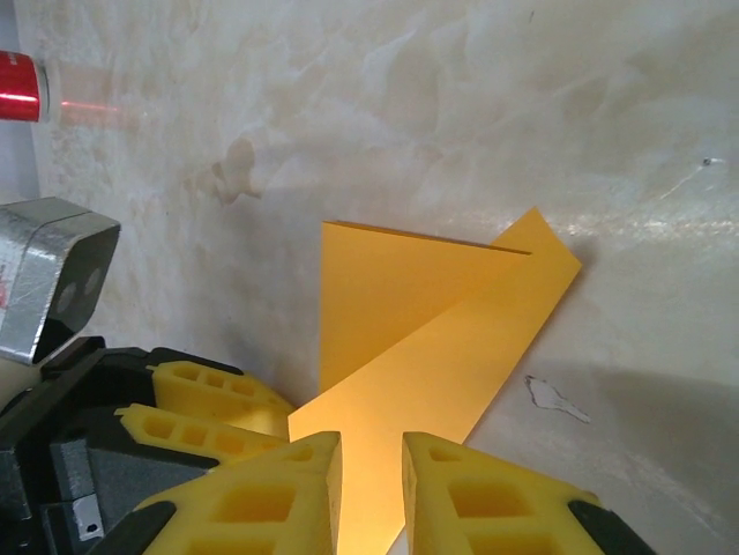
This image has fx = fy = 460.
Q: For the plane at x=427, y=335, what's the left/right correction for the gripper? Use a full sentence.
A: The horizontal offset in the image from the tool tip to the plane at x=427, y=335 is 1.5cm to the right.
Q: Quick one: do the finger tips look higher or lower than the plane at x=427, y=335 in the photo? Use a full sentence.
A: In the photo, the finger tips appear lower than the plane at x=427, y=335.
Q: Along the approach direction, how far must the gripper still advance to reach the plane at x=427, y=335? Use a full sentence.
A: In the pointing direction, the distance still to close between the jaws and the plane at x=427, y=335 is 3.7cm.
